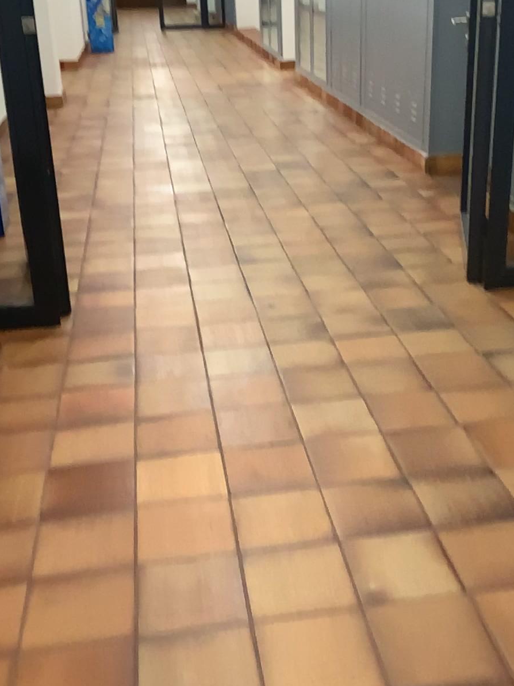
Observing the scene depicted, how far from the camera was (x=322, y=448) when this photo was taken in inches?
109

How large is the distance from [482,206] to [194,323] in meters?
1.28

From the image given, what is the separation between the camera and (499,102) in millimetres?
3550

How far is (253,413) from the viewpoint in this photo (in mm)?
2986

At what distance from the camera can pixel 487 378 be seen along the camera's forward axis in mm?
3159

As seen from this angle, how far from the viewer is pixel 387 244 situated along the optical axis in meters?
4.58

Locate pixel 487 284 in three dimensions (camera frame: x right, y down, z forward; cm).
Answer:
(98, -25, 386)

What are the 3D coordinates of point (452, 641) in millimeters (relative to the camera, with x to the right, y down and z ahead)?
(418, 637, 1983)

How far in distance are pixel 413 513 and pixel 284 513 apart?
341mm

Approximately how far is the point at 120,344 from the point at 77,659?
67.0 inches

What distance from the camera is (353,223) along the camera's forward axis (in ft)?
16.1

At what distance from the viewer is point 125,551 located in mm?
2329

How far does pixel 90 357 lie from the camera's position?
3.44m

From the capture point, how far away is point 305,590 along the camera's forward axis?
2.16 meters

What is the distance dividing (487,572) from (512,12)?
2234 mm

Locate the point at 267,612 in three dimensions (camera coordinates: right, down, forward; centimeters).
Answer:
(2, 60, 210)
